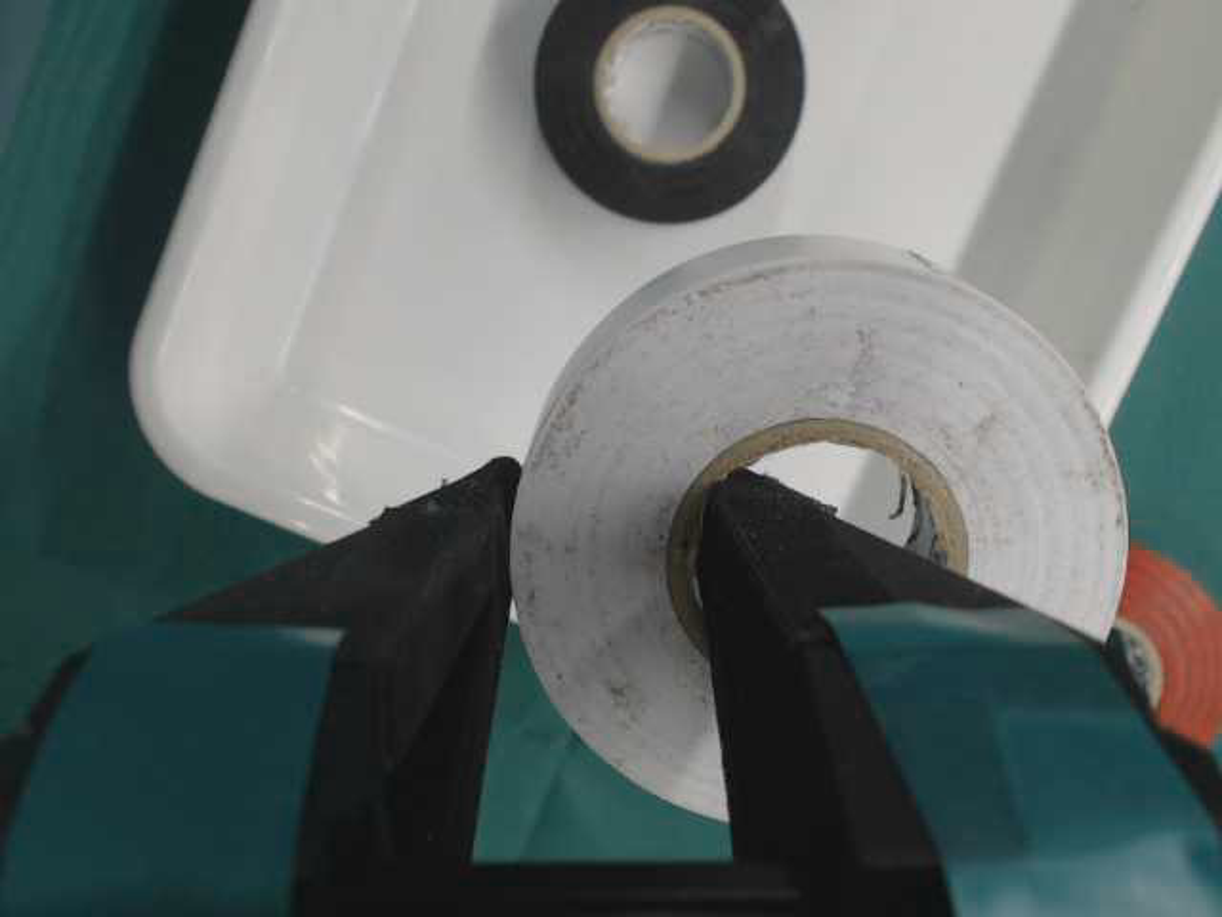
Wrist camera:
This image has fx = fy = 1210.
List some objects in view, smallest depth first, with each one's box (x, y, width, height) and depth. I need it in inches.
black tape roll: [535, 0, 269, 222]; 12.0 in
red tape roll: [1117, 544, 105, 201]; 12.5 in
white plastic tray: [132, 0, 1090, 539]; 13.0 in

